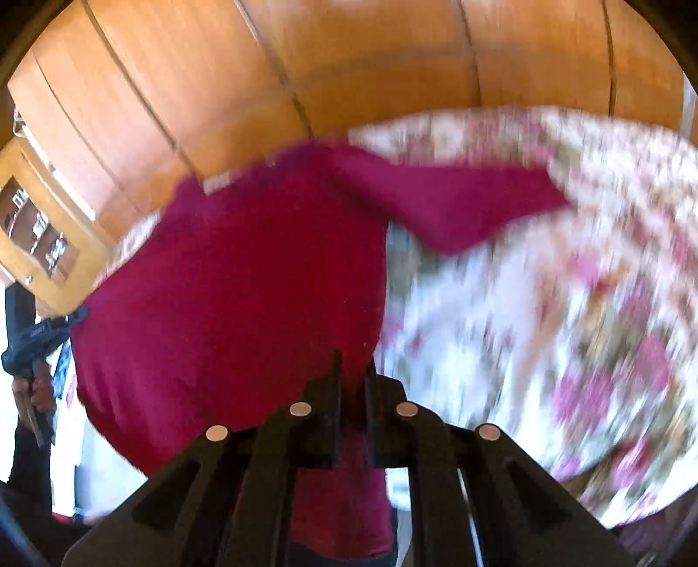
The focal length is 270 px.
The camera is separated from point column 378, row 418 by 3.0 in.
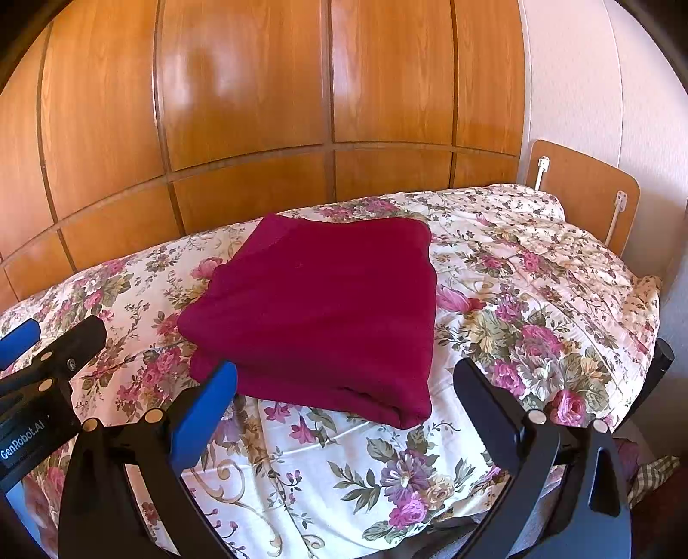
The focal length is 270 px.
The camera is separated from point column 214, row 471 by 6.1 in.
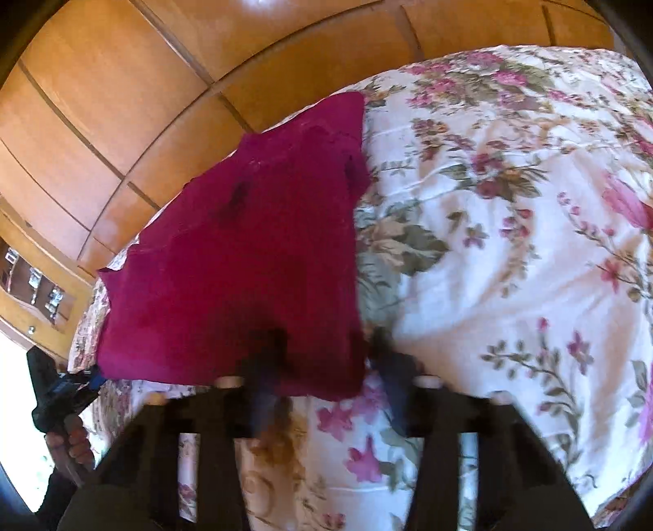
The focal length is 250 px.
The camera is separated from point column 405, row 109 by 8.9 in.
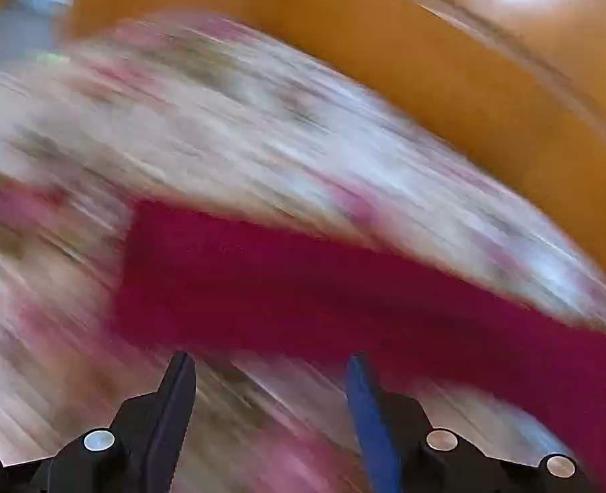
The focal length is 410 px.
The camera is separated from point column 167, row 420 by 3.3 in.
